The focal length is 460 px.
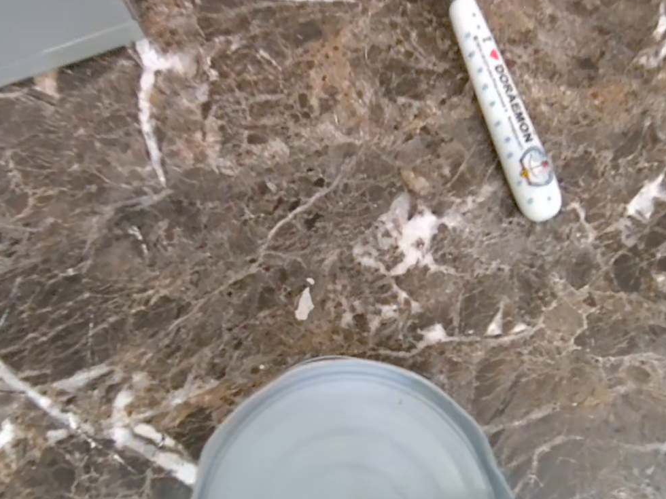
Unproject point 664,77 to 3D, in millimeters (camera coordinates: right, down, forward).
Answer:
(129, -62, 189)

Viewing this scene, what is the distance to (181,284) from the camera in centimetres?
16.5

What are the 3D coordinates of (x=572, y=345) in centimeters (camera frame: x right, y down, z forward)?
(8.7, 3.3, 16.6)

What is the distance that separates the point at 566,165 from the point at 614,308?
53mm

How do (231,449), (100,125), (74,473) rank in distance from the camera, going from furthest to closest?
(100,125) → (74,473) → (231,449)

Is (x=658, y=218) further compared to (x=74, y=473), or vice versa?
(x=658, y=218)

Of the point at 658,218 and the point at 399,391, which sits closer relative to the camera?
the point at 399,391

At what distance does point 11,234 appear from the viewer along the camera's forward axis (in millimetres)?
166

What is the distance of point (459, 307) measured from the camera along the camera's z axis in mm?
167

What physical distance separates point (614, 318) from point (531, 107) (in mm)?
81

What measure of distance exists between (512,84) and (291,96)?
81 millimetres

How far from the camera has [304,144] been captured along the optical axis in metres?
0.18

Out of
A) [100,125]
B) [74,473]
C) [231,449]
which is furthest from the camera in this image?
[100,125]

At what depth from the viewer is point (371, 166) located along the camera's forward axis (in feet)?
0.58

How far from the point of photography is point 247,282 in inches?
6.53

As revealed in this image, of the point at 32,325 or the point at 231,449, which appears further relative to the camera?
the point at 32,325

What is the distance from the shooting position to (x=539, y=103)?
0.18 m

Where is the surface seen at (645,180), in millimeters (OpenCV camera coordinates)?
(119, -24, 180)

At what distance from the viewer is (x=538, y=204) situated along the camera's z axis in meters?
0.17

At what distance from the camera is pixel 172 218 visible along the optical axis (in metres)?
0.17

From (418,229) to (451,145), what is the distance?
3.4 centimetres

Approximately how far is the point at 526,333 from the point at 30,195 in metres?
0.19

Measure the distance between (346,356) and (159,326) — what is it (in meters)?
0.07
